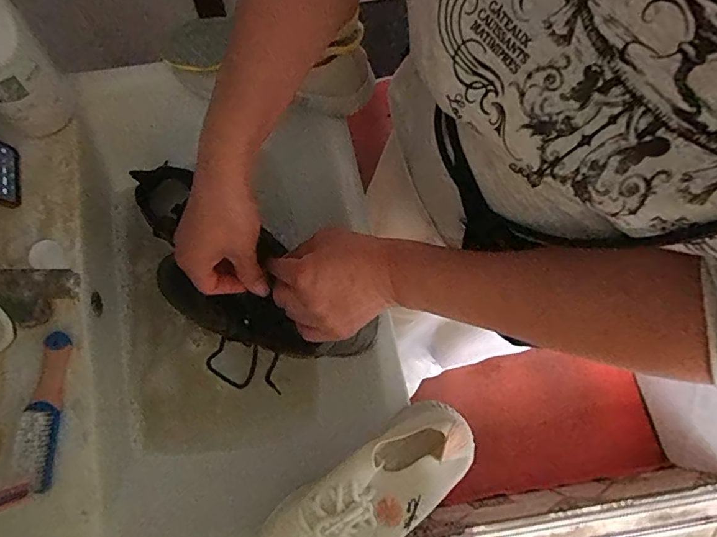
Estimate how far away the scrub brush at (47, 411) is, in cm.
49.0
